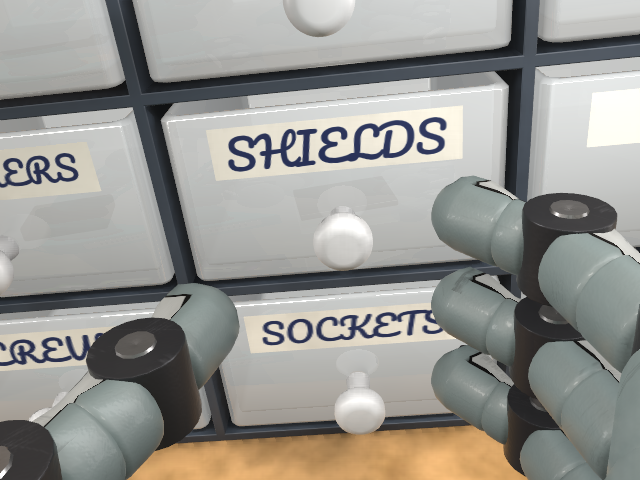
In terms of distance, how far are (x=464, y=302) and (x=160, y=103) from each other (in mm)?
82

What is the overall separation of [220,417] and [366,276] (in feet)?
0.22

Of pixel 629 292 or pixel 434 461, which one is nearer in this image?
pixel 629 292

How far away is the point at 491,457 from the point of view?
17.5 centimetres

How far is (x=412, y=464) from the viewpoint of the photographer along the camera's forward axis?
6.94 inches

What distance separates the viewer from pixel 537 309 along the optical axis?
0.10 metres

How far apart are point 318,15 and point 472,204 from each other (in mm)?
47

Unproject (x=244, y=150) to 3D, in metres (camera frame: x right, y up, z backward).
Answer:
(-0.018, 0.021, -0.145)

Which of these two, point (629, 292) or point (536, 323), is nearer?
point (629, 292)

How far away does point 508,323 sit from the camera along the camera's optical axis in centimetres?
10.4

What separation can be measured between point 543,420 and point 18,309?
13.8cm

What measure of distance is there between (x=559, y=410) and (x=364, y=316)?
0.08 m

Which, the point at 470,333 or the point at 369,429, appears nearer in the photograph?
the point at 470,333

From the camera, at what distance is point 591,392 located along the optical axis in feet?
0.28

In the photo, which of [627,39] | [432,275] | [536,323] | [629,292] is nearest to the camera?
[629,292]

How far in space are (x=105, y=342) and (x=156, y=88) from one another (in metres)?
0.07

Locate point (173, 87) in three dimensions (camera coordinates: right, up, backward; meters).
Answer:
(-0.034, 0.035, -0.141)

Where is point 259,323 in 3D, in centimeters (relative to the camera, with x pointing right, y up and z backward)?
(-1.7, -2.3, -17.0)

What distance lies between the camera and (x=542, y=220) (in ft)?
0.30

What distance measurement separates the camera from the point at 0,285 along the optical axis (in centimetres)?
14.7

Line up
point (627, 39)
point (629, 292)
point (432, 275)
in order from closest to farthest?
point (629, 292), point (627, 39), point (432, 275)

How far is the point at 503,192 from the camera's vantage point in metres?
0.10

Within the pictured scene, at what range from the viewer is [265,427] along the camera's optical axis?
0.627 feet
